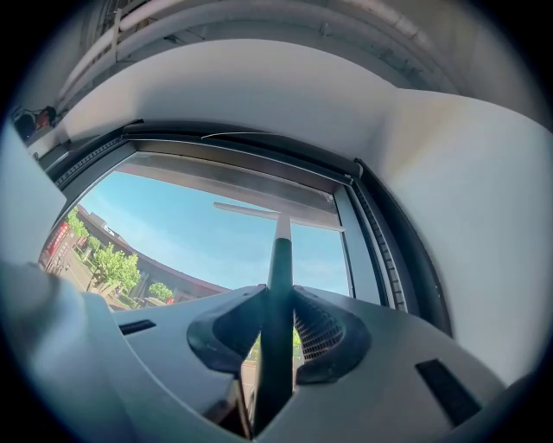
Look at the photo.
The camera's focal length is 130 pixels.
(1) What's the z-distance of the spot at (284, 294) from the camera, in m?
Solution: 0.099
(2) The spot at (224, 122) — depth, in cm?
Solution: 33.6
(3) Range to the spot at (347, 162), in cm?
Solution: 30.7
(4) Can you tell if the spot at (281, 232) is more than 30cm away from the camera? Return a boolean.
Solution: False
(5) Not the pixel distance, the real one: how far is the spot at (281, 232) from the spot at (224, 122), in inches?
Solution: 16.5
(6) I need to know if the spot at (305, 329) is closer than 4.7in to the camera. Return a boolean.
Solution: True
